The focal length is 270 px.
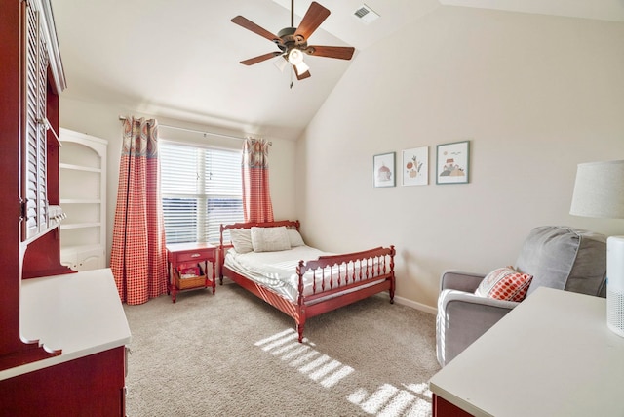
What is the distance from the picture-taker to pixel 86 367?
0.86 meters

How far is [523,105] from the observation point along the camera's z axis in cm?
234

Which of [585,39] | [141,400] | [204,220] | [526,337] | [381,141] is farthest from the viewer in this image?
[204,220]

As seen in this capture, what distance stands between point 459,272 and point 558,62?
187 centimetres

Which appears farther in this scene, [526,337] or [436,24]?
[436,24]

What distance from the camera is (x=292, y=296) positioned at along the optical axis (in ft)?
8.32

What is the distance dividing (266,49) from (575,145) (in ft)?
9.90

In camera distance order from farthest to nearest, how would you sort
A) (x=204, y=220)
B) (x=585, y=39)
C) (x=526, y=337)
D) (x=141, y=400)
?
(x=204, y=220)
(x=585, y=39)
(x=141, y=400)
(x=526, y=337)

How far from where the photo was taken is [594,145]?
2027 millimetres

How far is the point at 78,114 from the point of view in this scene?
2992 millimetres

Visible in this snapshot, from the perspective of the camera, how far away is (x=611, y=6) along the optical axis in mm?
1779

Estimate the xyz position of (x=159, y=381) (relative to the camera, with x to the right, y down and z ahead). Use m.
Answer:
(-1.06, 1.20, 1.87)

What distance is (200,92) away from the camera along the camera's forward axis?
334 centimetres

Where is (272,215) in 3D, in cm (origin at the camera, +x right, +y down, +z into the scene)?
(-65, 11, 442)

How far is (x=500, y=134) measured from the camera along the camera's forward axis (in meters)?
2.46

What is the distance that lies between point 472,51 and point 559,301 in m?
2.42

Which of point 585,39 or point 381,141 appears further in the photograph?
point 381,141

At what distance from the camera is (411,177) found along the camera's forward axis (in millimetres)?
3086

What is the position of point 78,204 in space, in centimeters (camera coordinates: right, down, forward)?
(-261, -4, 300)

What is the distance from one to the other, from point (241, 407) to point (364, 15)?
11.7ft

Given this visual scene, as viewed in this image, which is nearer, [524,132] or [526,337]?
[526,337]

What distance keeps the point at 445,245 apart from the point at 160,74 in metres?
3.62

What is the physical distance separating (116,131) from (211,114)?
1.15 m
